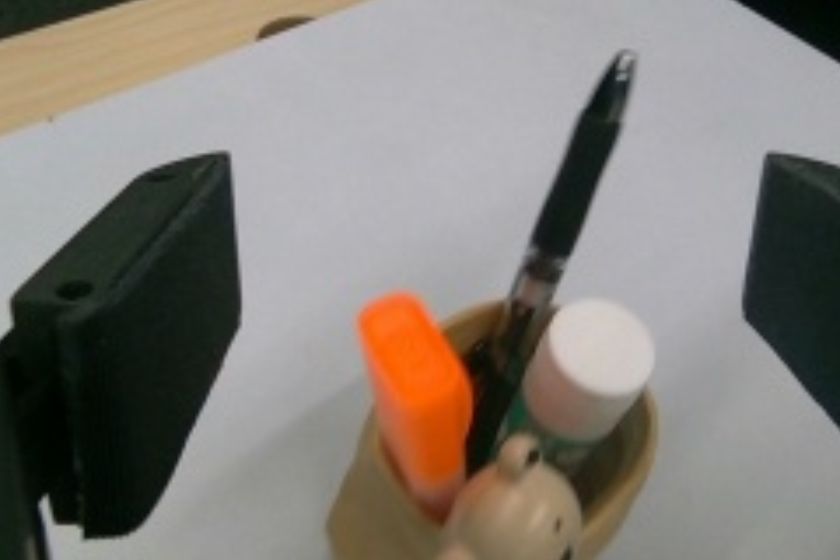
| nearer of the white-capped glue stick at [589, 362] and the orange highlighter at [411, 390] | orange highlighter |
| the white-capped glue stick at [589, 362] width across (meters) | 0.025 |
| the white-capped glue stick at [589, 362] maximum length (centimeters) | 3.7 |
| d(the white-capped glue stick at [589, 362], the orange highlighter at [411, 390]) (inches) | 1.9 |
